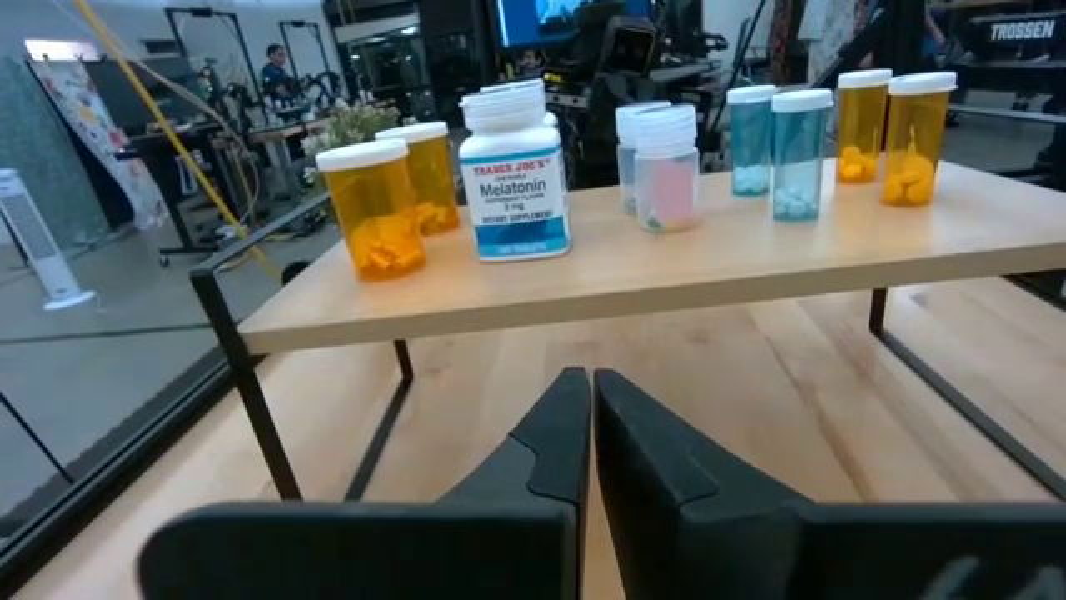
[request] Camera distance of the orange bottle located at (373, 210) (centimetres)? Number only.
[reply] 27.2
[request] Can u tell how long the white Melatonin bottle located at (512, 175) is
Report lengths in centimetres. Number only.
[reply] 8.4
[request] What's the range from the camera to the white Melatonin bottle located at (512, 175) (centimetres)? Number only.
[reply] 26.1
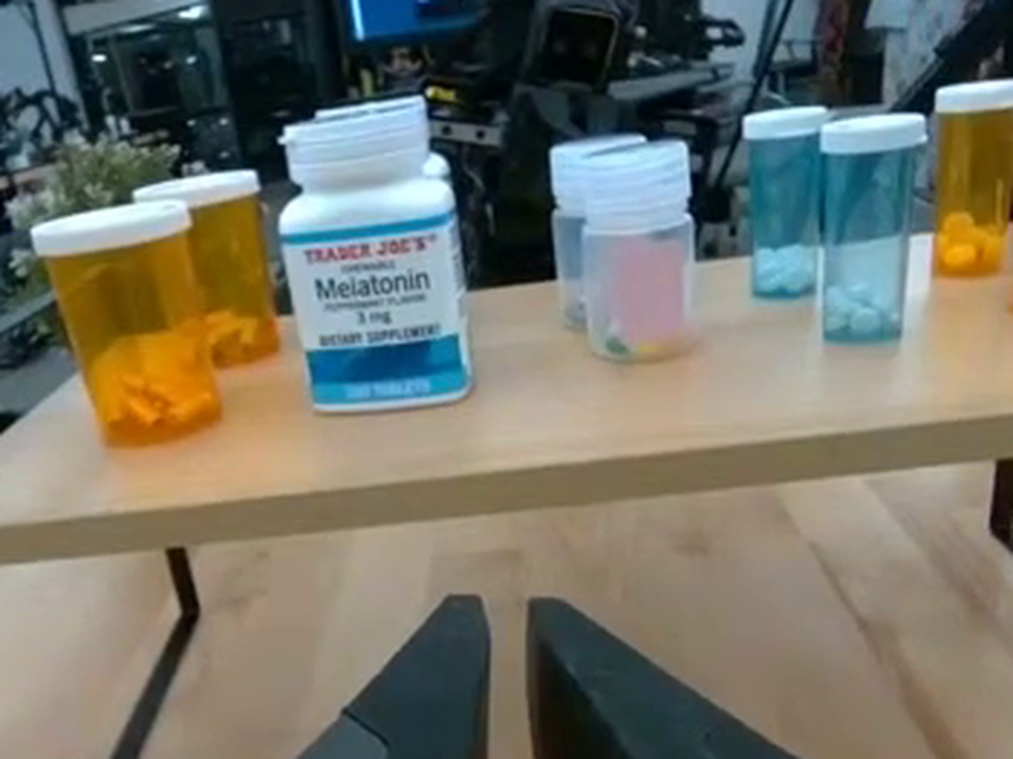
[request] Camera distance of the white bottle located at (370, 264) (centimetres)? Number only.
[reply] 26.1
[request] Can u tell how long the white bottle located at (370, 264) is
Report lengths in centimetres. Number only.
[reply] 8.3
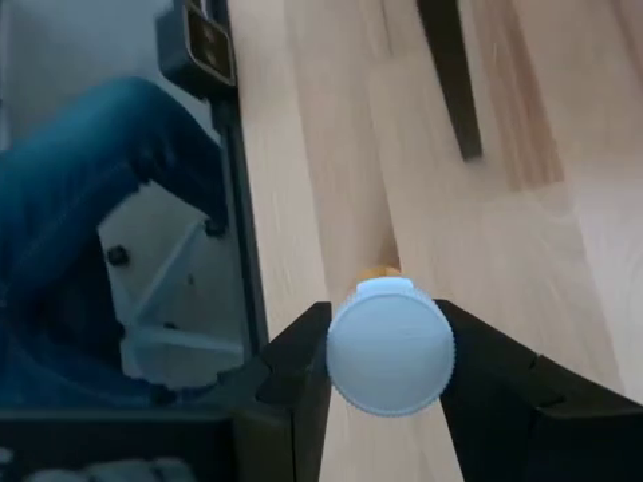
[request] Camera distance of the white round cap located at (390, 350) (centimetres)? Number only.
[reply] 8.1
